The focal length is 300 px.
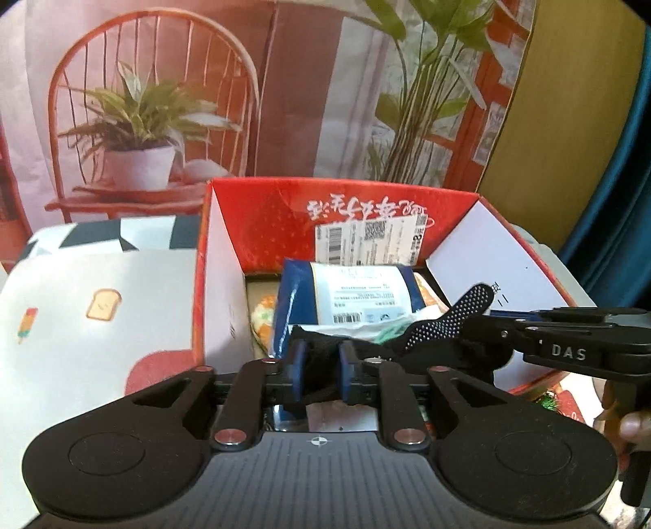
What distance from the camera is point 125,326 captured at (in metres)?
0.260

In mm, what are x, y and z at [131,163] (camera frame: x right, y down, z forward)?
(-330, -197, 438)

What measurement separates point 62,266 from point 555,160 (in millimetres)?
922

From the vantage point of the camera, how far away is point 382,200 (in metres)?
0.290

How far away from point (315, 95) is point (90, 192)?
452 millimetres

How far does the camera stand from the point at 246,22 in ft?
1.062

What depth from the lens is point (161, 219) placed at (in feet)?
1.319

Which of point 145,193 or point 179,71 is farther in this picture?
point 145,193

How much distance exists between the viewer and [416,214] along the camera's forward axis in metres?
0.309

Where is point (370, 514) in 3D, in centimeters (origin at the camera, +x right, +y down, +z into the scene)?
(0.9, 4.0, 3.9)

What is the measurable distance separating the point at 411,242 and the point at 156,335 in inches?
11.37

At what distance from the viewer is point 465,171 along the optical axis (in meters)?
0.574

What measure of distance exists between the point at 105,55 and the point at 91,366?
1.478ft

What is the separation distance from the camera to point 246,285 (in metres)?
0.310

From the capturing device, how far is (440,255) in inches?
13.66

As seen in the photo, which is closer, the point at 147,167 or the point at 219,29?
the point at 219,29

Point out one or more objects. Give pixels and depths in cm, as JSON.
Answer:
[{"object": "black glove", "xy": [448, 326], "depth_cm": 18.6}, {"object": "patterned tablecloth", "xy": [102, 285], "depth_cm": 29.1}, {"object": "open red box", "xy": [285, 212], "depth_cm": 27.4}]

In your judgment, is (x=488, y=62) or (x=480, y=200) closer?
(x=480, y=200)
